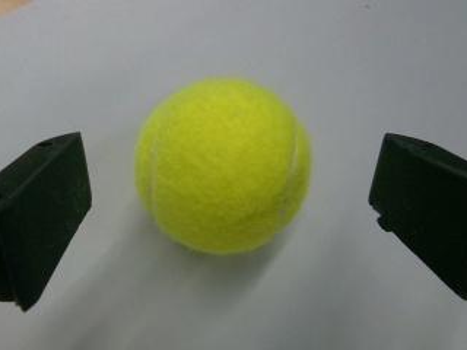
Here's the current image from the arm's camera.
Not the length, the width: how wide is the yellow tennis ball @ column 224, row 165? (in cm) Maybe 6.1cm.
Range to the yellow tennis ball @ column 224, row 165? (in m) About 0.094m.
